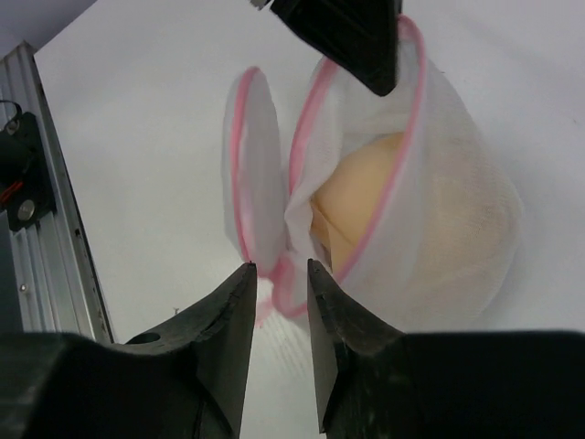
Prompt: Is the gap between the camera and pixel (321, 221) smaller than 0.2m?
Response: nope

Prompt: Is the camera more than 0.2m away from the bra at pixel (366, 182)?
Response: yep

Prompt: i need the depth for pixel (8, 276)
A rough figure will do.
Response: roughly 0.46m

Prompt: Estimate depth: pixel (381, 87). A rough figure will do.
Response: roughly 0.22m

Prompt: Which is the more distant of pixel (168, 122) and pixel (435, 300)?
Response: pixel (168, 122)

Prompt: nearer the camera? pixel (157, 39) or pixel (491, 113)
Response: pixel (491, 113)

Prompt: Distance, the bra at pixel (366, 182) to pixel (435, 300)? A rough figure will do.
Response: roughly 0.10m

Prompt: From pixel (8, 276), how far is pixel (381, 87)? A rough figure will do.
Response: roughly 0.50m

